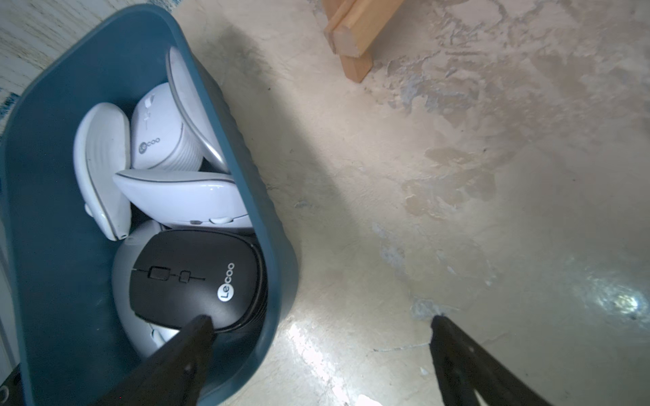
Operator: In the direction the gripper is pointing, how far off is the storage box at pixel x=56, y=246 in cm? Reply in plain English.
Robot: It's 7.3 cm.
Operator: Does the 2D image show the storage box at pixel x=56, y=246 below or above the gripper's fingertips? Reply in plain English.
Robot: The storage box at pixel x=56, y=246 appears above the gripper's fingertips in the 2D image.
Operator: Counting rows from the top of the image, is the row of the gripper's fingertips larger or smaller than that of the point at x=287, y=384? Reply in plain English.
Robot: The row number is smaller for the gripper's fingertips.
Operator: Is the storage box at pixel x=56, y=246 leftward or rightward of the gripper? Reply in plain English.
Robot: From what I can see, left.
